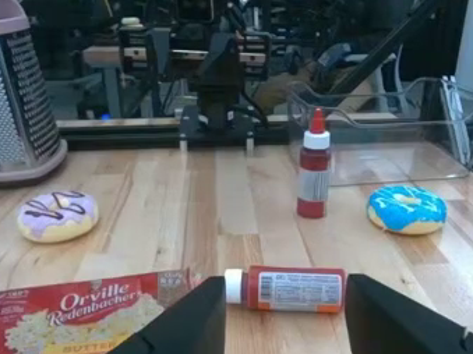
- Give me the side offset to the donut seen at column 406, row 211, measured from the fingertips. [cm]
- Right by 15.3 cm
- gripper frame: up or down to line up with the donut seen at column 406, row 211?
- Down
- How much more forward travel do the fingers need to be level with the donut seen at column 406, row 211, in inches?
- Approx. 13.8 in
